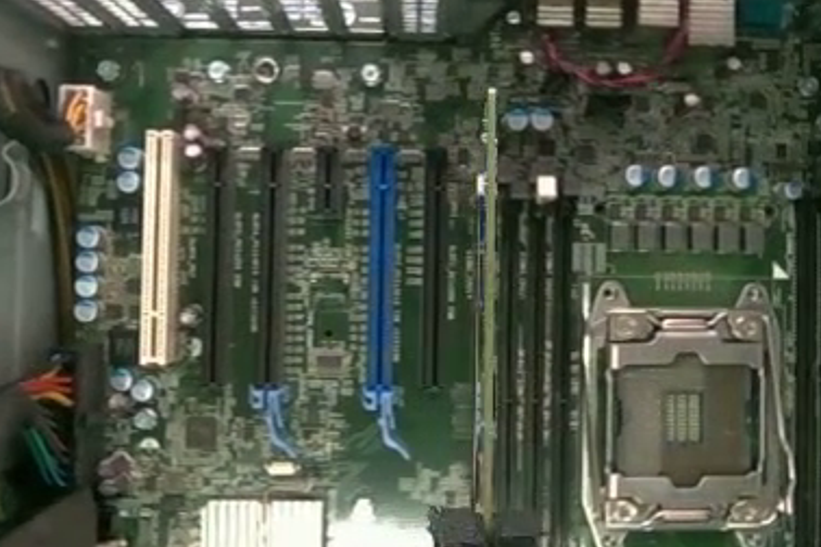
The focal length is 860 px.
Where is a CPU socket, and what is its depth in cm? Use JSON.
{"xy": [685, 452], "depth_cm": 32.5}
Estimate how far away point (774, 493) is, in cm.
32.5
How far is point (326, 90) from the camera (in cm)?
32.9
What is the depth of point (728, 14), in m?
0.305
